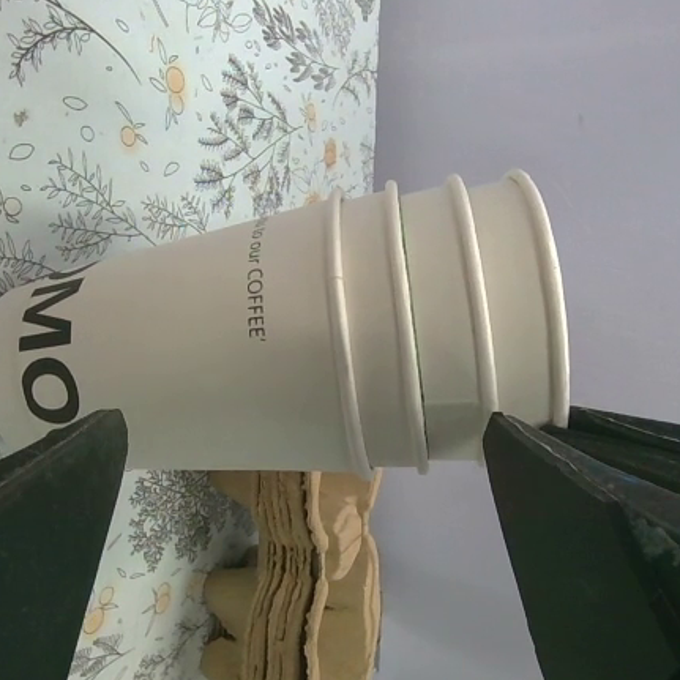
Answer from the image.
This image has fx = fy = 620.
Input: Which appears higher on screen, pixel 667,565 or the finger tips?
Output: the finger tips
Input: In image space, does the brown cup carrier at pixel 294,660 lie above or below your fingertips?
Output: below
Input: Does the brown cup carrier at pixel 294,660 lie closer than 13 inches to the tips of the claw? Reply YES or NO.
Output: YES
